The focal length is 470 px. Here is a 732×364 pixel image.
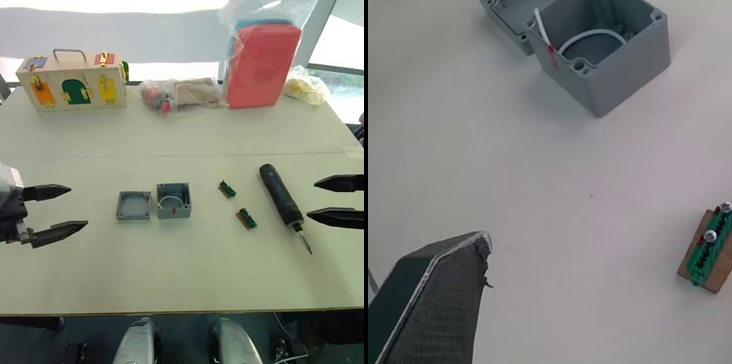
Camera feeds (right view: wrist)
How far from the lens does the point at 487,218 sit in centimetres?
32.6

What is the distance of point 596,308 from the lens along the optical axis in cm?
26.8

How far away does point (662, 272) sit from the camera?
264 mm

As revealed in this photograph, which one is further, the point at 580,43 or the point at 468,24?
the point at 468,24

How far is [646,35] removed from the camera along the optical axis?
300 mm

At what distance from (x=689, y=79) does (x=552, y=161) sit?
0.114 meters

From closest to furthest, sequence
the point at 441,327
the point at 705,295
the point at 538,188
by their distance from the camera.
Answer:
the point at 441,327, the point at 705,295, the point at 538,188

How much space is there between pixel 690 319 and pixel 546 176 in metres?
0.138

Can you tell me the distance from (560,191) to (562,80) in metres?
0.086

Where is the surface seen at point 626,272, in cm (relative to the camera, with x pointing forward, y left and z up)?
(27.2, -4.5, -5.4)

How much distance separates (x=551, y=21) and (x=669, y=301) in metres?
0.213

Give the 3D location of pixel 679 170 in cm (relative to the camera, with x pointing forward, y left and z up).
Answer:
(29.4, -8.3, 0.8)

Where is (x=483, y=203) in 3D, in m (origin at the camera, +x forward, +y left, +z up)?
(0.334, 0.045, -0.015)

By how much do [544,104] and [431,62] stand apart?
0.403 ft

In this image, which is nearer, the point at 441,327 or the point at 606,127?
the point at 441,327

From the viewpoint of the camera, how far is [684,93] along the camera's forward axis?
325 mm

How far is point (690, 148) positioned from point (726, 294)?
100 mm

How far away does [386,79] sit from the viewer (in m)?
0.432

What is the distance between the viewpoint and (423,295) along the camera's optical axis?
0.072 m

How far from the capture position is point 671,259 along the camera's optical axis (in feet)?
0.874

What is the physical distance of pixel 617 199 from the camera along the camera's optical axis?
29.9 centimetres

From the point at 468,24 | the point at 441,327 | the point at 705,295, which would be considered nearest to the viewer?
the point at 441,327

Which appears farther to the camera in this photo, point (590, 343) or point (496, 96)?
point (496, 96)
